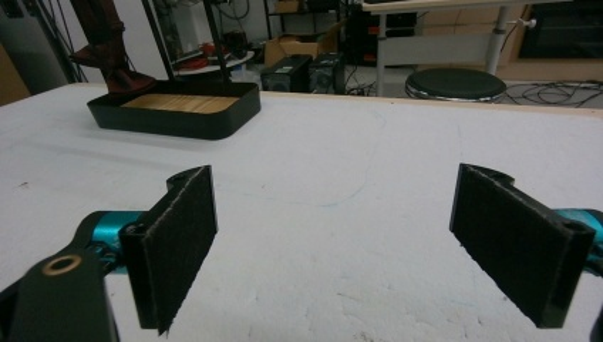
Q: Quick one: depth of the point at x=465, y=280? Answer in centimeters.
A: 15.8 cm.
Q: Quick one: depth of the point at x=438, y=23? Answer in centimeters.
A: 220.3 cm.
Q: Quick one: depth of the point at x=541, y=69? Answer in centimeters.
A: 211.8 cm.
